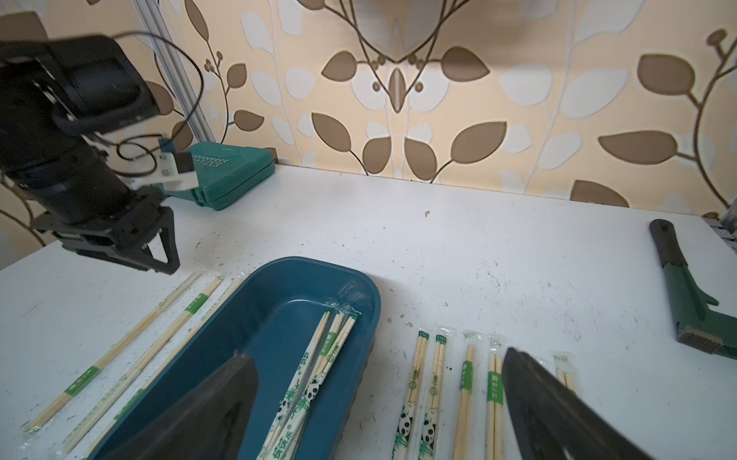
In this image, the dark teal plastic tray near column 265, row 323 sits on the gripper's left.
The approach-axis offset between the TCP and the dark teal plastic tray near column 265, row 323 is 6.9 inches.
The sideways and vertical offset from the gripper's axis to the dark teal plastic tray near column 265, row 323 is 5.5 inches left and 6.3 inches down.
